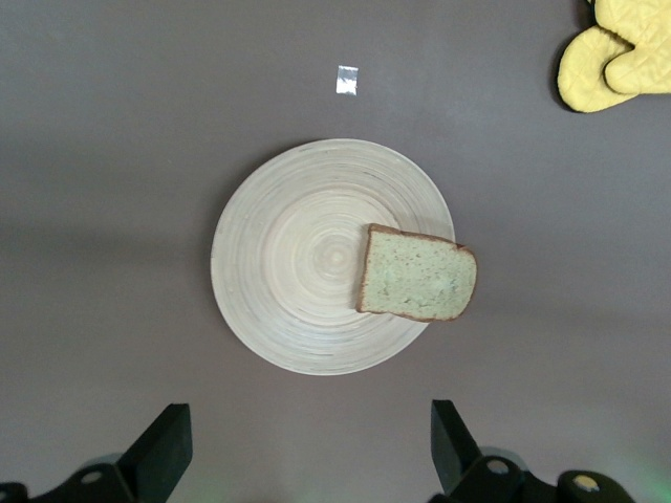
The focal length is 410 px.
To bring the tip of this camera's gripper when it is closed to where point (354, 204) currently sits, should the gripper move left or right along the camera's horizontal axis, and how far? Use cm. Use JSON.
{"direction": "right", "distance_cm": 3.0}

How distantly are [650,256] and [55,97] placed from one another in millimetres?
831

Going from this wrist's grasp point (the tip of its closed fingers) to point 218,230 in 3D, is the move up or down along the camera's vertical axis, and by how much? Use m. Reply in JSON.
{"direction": "up", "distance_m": 0.091}

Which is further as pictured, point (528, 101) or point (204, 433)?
point (204, 433)

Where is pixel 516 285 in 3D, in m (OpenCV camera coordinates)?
(0.264, 0.044, 0.602)

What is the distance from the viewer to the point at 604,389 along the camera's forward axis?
70.7 cm

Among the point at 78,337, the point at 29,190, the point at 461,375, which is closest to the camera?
the point at 29,190

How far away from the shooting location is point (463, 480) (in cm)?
10.1

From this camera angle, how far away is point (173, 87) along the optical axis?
1.423ft

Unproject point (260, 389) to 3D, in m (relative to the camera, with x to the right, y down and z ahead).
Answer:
(-0.110, 0.188, 0.571)

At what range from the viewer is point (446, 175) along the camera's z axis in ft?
1.736

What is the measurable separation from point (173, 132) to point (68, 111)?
0.104 meters

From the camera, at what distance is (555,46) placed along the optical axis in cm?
50.2

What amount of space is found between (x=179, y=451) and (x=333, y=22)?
1.474 feet

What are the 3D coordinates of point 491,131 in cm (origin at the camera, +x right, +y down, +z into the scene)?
(19.6, -16.1, 52.1)

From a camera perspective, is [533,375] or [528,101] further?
[533,375]

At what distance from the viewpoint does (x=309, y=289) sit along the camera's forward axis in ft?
1.730

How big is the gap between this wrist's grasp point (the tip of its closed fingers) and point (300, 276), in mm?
359

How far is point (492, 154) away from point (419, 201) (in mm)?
126

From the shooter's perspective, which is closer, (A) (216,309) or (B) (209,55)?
(B) (209,55)

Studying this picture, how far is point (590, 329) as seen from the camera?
0.657 m

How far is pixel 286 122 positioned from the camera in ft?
1.542

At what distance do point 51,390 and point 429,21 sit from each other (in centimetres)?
64.3

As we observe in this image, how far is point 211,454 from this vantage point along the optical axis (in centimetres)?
58.5

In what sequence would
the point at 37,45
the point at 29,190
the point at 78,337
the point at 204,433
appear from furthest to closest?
the point at 204,433 > the point at 78,337 > the point at 29,190 > the point at 37,45

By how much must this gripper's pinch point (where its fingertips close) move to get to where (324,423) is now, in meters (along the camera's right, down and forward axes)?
(-0.011, 0.191, 0.446)

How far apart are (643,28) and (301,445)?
28.16 inches
